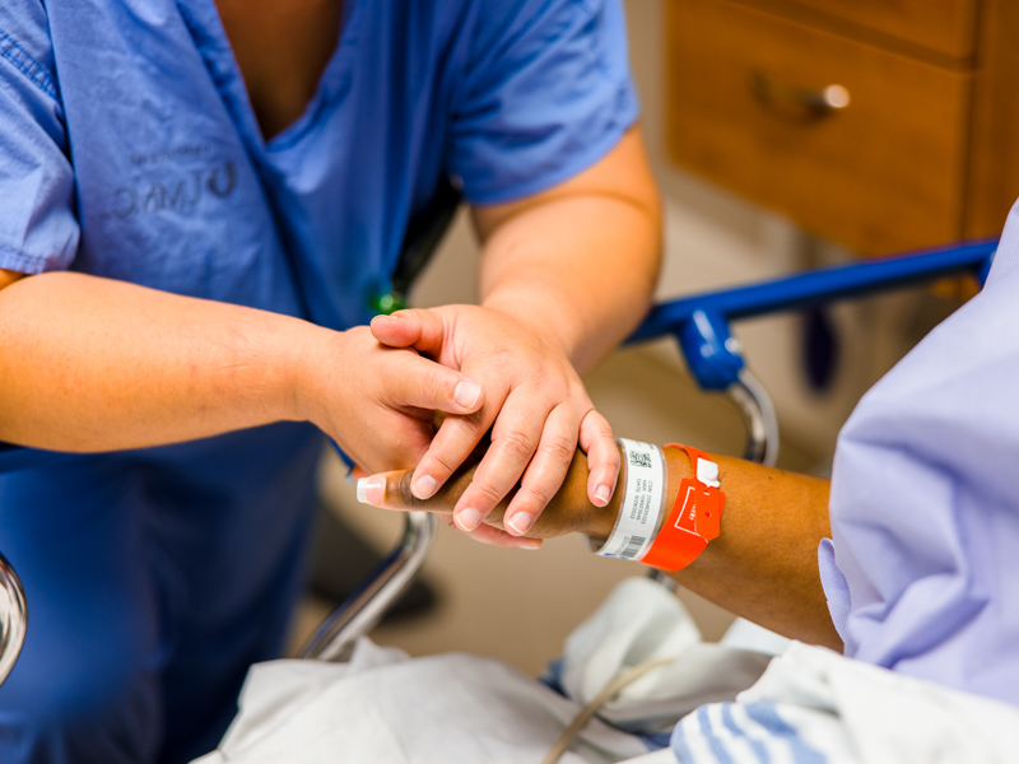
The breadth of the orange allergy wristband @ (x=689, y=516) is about 29 millimetres.
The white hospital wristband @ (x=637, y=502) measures 25 millimetres across.
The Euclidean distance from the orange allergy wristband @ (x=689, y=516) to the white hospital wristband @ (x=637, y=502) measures 33 millimetres.
